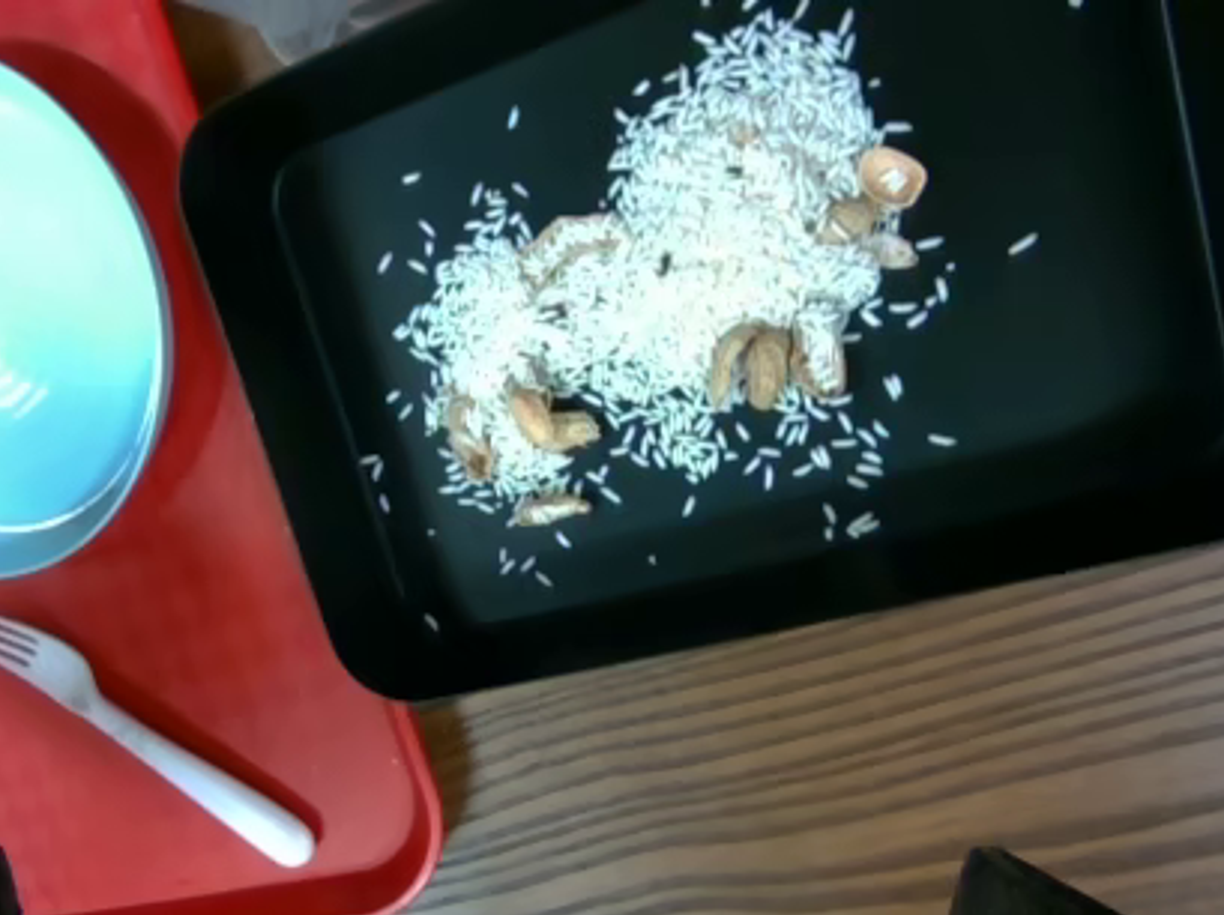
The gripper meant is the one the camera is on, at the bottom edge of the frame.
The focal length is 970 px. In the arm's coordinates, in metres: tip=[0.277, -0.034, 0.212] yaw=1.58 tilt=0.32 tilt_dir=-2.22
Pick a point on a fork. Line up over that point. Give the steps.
Fork: pixel (7, 644)
Going straight down, the gripper lands at: (668, 491)
Gap right in the picture ≈ -0.259 m
Gap up in the picture ≈ -0.077 m
Picture right, in the arm's axes = (cos(yaw), sin(yaw)) = (cos(1.58), sin(1.58)) = (-0.009, 1.000)
Picture up, in the arm's axes = (-sin(yaw), cos(yaw)) = (-1.000, -0.009)
Move = gap right * picture right + gap up * picture up = -0.259 * (-0.009, 1.000) + (-0.077) * (-1.000, -0.009) = (0.079, -0.258) m
Target = tip + move = (0.277, -0.034) + (0.079, -0.258) = (0.356, -0.292) m
Distance to move = sqrt(0.079^2 + (-0.258)^2) = 0.270 m
Lined up before moving (within 0.02 m)? 0.270 >= 0.02, so no
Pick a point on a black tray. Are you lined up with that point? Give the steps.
Black tray: pixel (1132, 363)
Going straight down, the gripper lands at: (668, 491)
Gap right in the picture ≈ 0.122 m
Gap up in the picture ≈ 0.042 m
Picture right, in the arm's axes = (cos(yaw), sin(yaw)) = (cos(1.58), sin(1.58)) = (-0.009, 1.000)
Picture up, in the arm's axes = (-sin(yaw), cos(yaw)) = (-1.000, -0.009)
Move = gap right * picture right + gap up * picture up = 0.122 * (-0.009, 1.000) + 0.042 * (-1.000, -0.009) = (-0.043, 0.122) m
Target = tip + move = (0.277, -0.034) + (-0.043, 0.122) = (0.234, 0.088) m
Distance to move = sqrt((-0.043)^2 + 0.122^2) = 0.129 m
Lined up (within 0.02 m)? 0.129 >= 0.02, so no
